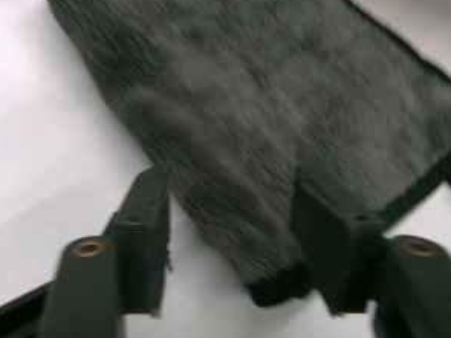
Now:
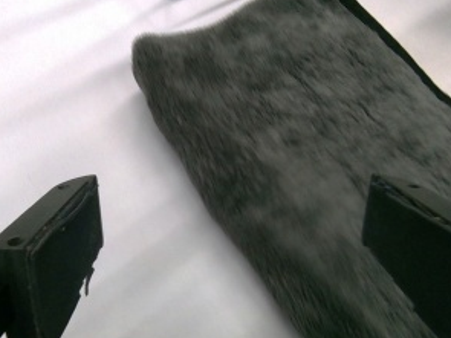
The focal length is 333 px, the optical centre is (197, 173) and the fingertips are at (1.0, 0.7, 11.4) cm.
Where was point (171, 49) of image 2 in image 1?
out of view
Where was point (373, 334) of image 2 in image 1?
[246, 195]
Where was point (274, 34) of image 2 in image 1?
out of view
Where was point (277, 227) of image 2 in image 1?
[165, 105]
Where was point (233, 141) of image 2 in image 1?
[125, 26]
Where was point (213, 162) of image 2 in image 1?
[103, 45]
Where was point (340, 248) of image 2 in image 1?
[227, 126]
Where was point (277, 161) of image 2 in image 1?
[173, 49]
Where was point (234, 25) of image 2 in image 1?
out of view
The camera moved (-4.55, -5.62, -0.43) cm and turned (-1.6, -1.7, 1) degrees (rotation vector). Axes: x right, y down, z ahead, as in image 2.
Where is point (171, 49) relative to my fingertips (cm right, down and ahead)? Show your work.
Same point in image 1: out of view, so can't triangulate
Depth by eye ≈ 17.6 cm
Right of the camera = (x − centre x) × depth ÷ focal length = (171 − 197) × 17.6 ÷ 333 = -1.4 cm
Down from the camera = (y − centre y) × depth ÷ focal length = (49 − 173) × 17.6 ÷ 333 = -6.6 cm
From the fingertips = (right, down, depth) − fingertips = (-1.4, -6.6, 17.6) − (1.0, 0.7, 11.4) = (-2.4, -7.3, 6.2) cm
If I closed now, would that point be between the fingertips? no
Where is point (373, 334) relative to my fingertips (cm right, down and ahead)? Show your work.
Same point in image 1: (246, 195)
Lens distortion: small
With the camera's turn undone = (246, 195) rotated by (1.6, 1.7, -1) degrees = (256, 185)
Shift in y = 185 − 334 = -149 px
Pixels from centre = 185 − 173 = 12 px
Depth = (focal length × move down − pixels from centre × move ahead) ÷ shift = (333 × (-5.62) − 12 × (-0.43)) ÷ (-149) = (-1871.46 − (-5.16)) ÷ (-149) = -1866.3 ÷ (-149) = 12.5 cm
Right of the camera = (x − centre x) × depth ÷ focal length = (373 − 197) × 12.5 ÷ 333 = 6.6 cm
Down from the camera = (y − centre y) × depth ÷ focal length = (334 − 173) × 12.5 ÷ 333 = 6.0 cm
From the fingertips = (right, down, depth) − fingertips = (6.6, 6.0, 12.5) − (1.0, 0.7, 11.4) = (5.6, 5.3, 1.1) cm
If I closed now, would that point be between the fingertips? no
